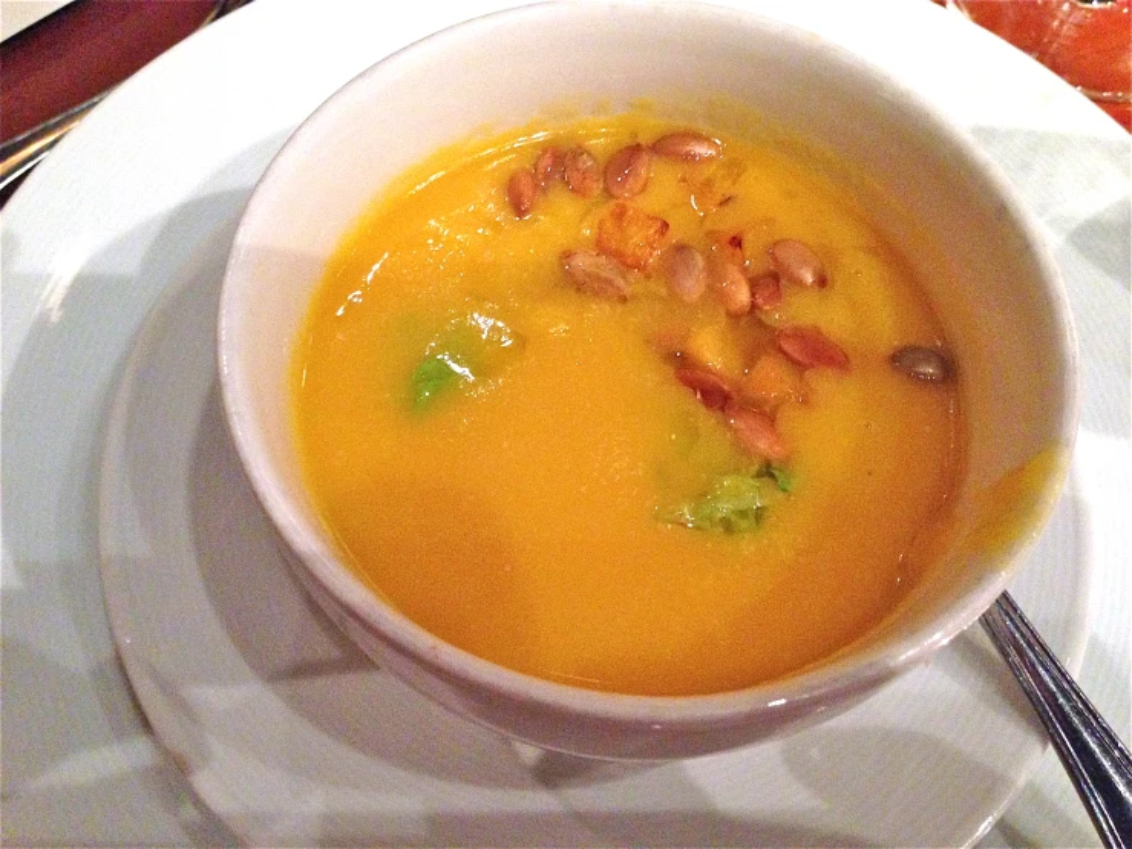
Q1. What is the depth value of pixel (572, 345) in m? Reply in plain English.
A1. Depth: 0.237 metres.

Q2. Need depth of the green herb garnish at (732, 501) from the camera. I need it in m. Reply in plain English.
A2. Estimated at 0.223 metres.

Q3. What's the depth to the orange soup in m? Reply in plain English.
A3. Somewhere near 0.231 metres.

Q4. Depth of the diced vegetable piece at (630, 235) from the viewer in m? Reply in plain English.
A4. The depth is 0.250 metres.

Q5. What's the camera's distance to pixel (745, 68) in m? Reply in plain English.
A5. It's 0.248 metres away.

Q6. Camera distance of pixel (546, 500) in m? Reply in plain English.
A6. Pixel (546, 500) sits about 0.221 metres away.

